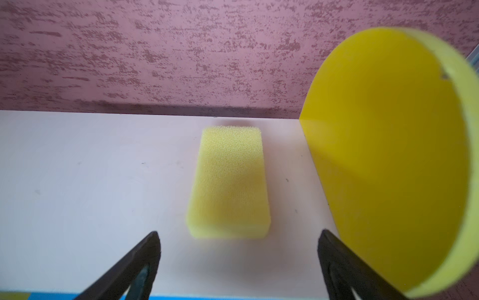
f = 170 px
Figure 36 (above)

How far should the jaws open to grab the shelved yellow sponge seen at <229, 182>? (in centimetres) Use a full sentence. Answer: Width-wise, the shelved yellow sponge seen at <229, 182> comes in at 6.7 centimeters.
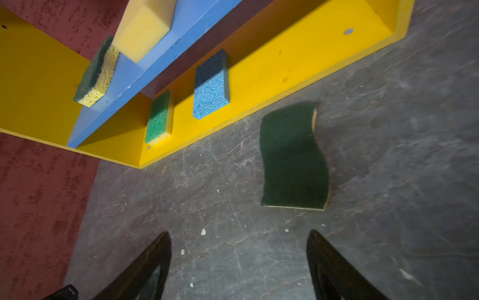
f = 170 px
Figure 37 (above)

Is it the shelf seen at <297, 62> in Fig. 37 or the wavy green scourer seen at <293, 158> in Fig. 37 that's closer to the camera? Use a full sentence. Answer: Comparing the shelf seen at <297, 62> in Fig. 37 with the wavy green scourer seen at <293, 158> in Fig. 37, the nearer to the camera is the wavy green scourer.
